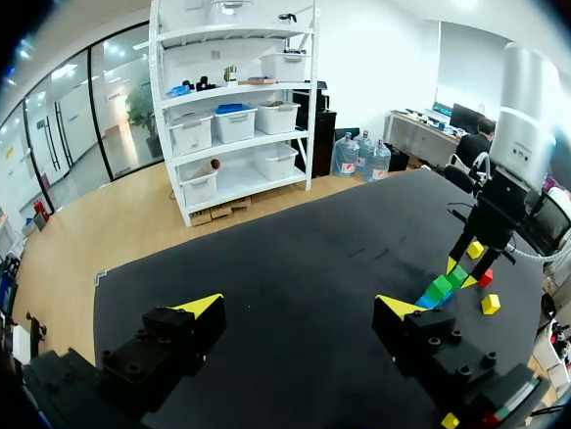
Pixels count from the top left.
(1) Does the camera see the spot at pixel x=449, y=291 from a shorter distance than the spot at pixel x=392, y=105? Return JSON.
Solution: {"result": true}
(2) i need the depth for the spot at pixel x=349, y=57
Give it in feet. Return JSON.
Solution: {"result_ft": 5.5}
(3) How far is the spot at pixel x=405, y=234 from where the picture was taken, in feet? Return JSON.
Solution: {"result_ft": 1.4}
(4) depth check: the spot at pixel x=299, y=160 beyond the spot at pixel x=215, y=122? Return JSON.
Solution: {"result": true}
(5) what's the real distance the spot at pixel x=349, y=57 to the spot at pixel x=405, y=234
Give it in feet. Return JSON.
Solution: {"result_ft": 7.2}
(6) Give the depth of the spot at pixel x=227, y=139 relative to the camera. Give it in feet. Return JSON.
Solution: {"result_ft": 4.4}
